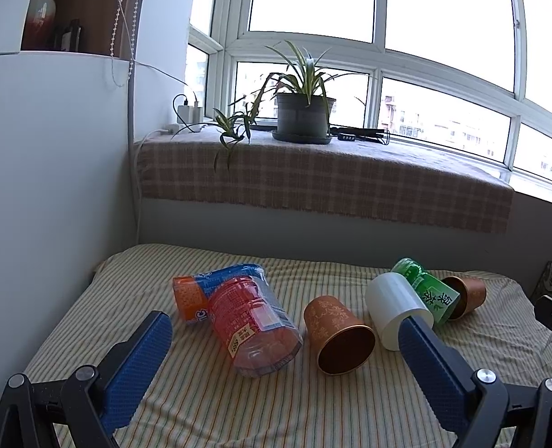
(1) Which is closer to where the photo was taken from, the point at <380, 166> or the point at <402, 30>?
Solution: the point at <380, 166>
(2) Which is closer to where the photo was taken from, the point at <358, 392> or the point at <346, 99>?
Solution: the point at <358, 392>
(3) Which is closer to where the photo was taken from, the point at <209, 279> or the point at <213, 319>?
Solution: the point at <213, 319>
